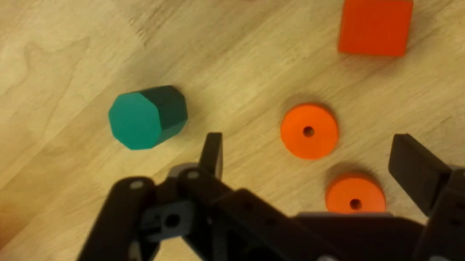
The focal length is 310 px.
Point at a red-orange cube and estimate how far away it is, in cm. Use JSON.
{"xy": [375, 27], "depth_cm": 16.1}
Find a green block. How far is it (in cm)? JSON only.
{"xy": [135, 121], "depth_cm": 20.0}
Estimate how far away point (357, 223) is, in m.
0.093
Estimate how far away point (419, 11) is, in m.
0.184
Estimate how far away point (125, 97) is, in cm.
19.9
